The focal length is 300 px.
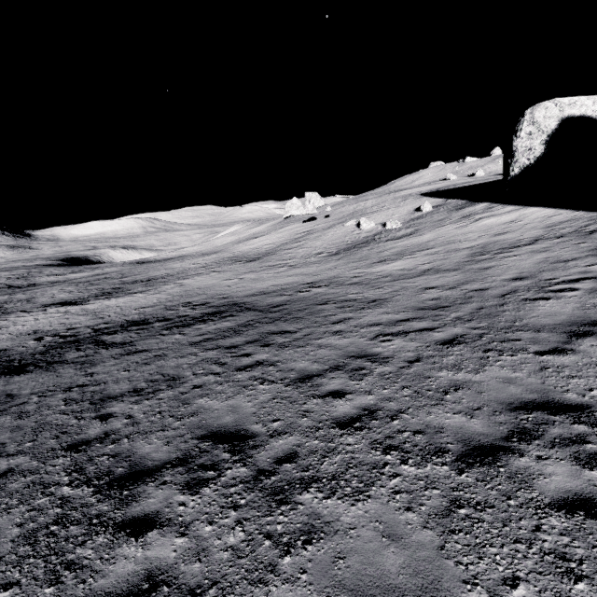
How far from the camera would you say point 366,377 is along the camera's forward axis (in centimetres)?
721

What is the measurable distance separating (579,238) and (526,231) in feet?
11.2

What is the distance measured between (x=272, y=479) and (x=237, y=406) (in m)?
2.50

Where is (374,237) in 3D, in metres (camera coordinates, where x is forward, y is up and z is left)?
(30.52, 6.25, -7.77)

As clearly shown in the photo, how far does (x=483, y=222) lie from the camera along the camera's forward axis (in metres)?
22.6

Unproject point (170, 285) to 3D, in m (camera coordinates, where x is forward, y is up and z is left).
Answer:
(31.34, 1.32, 13.47)

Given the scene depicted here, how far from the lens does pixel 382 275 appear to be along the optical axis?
16.9m

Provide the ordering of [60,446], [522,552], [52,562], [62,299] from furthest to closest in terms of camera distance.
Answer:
[62,299] → [60,446] → [52,562] → [522,552]

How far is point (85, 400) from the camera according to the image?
862 centimetres

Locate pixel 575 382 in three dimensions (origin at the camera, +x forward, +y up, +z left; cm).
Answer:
(562, -159, -521)

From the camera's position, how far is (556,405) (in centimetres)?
518

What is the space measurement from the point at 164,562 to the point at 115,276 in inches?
2254

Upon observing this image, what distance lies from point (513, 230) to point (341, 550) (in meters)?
21.0

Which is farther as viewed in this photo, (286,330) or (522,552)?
(286,330)

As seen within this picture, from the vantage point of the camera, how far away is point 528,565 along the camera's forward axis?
3084mm

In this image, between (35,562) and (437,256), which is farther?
(437,256)

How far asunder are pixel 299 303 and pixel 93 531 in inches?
458

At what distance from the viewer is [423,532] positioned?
11.7ft

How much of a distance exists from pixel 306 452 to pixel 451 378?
3.61m

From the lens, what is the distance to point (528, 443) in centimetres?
454

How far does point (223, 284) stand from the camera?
26594mm

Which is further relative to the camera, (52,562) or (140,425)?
(140,425)

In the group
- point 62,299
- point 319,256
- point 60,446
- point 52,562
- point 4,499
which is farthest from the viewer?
point 62,299
